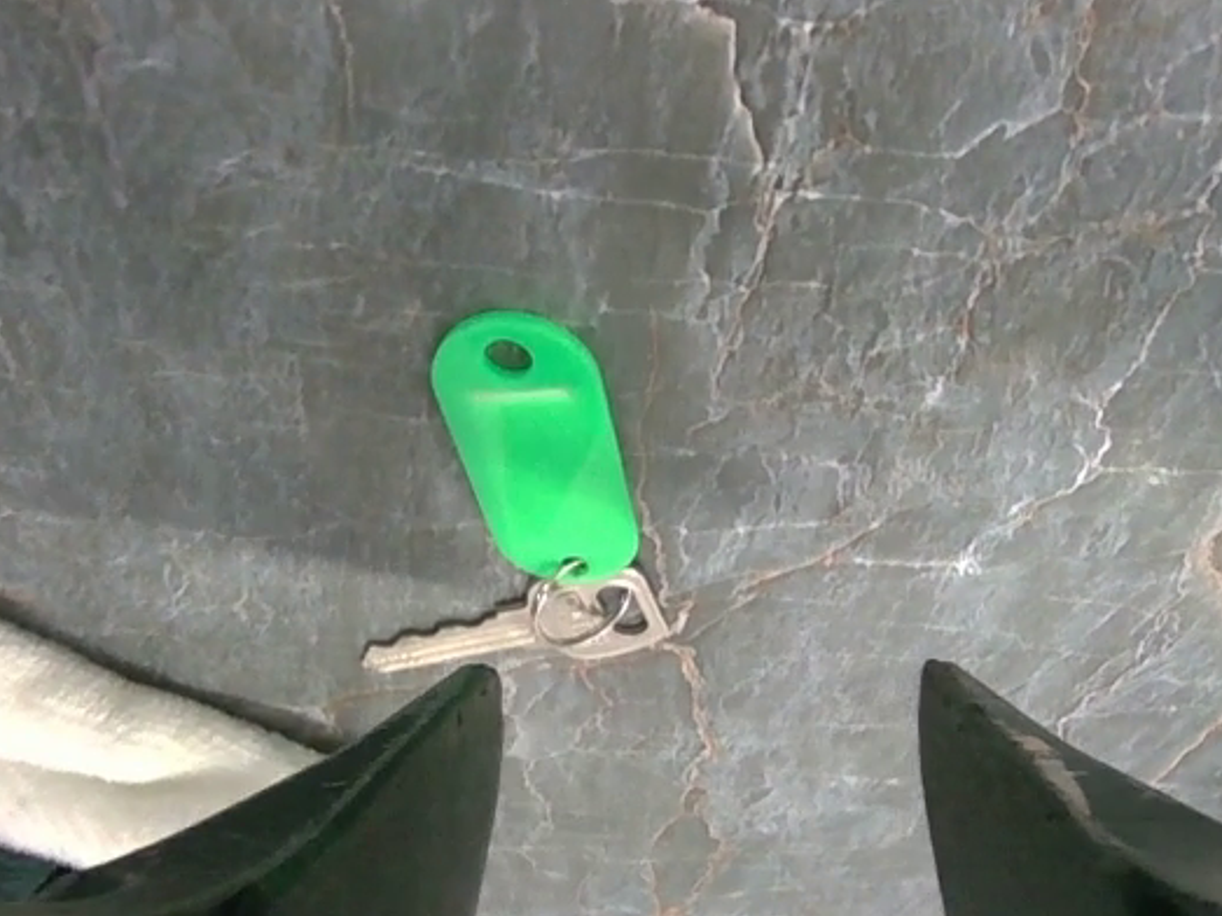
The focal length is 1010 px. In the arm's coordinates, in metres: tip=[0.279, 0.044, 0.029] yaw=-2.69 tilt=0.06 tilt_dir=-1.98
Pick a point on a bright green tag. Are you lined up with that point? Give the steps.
Bright green tag: pixel (519, 393)
Where the gripper would land: (700, 566)
Gap right in the image ≈ -0.023 m
Gap up in the image ≈ 0.040 m
Image right, in the arm's axes = (cos(yaw), sin(yaw)) = (cos(-2.69), sin(-2.69)) = (-0.900, -0.436)
Image up, in the arm's axes = (-sin(yaw), cos(yaw)) = (0.436, -0.900)
Move = gap right × image right + gap up × image up = -0.023 × (-0.900, -0.436) + 0.040 × (0.436, -0.900) = (0.038, -0.026) m
Goal = tip + move = (0.279, 0.044) + (0.038, -0.026) = (0.317, 0.018) m
Length of the move = √(0.038² + (-0.026)²) = 0.046 m
Lined up (within 0.02 m)? 0.046 ≥ 0.02, so no
